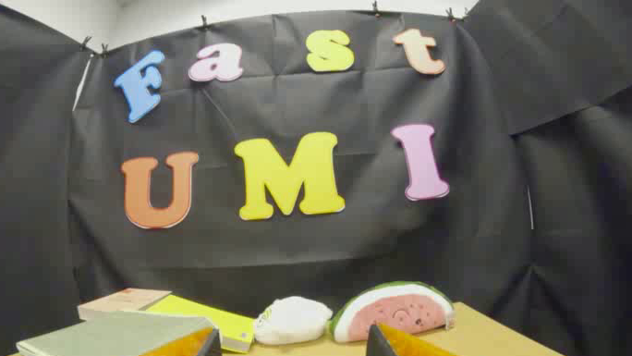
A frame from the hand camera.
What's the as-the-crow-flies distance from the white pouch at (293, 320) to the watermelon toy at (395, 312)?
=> about 231mm
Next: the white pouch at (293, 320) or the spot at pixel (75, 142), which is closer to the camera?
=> the white pouch at (293, 320)
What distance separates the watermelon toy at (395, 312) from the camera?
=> about 590mm
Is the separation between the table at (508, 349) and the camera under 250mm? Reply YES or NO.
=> NO
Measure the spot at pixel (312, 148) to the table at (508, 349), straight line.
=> about 866mm
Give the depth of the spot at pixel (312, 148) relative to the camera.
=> about 993mm
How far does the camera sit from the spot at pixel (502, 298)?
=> about 898mm
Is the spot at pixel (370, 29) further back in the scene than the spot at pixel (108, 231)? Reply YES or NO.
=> YES
